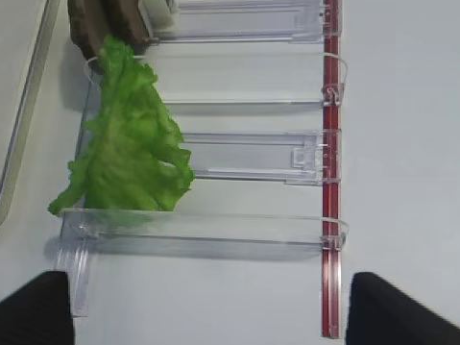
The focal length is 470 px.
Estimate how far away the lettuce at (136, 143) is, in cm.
28.3
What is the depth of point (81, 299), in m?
0.315
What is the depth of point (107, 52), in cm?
26.2
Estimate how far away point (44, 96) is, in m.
0.377
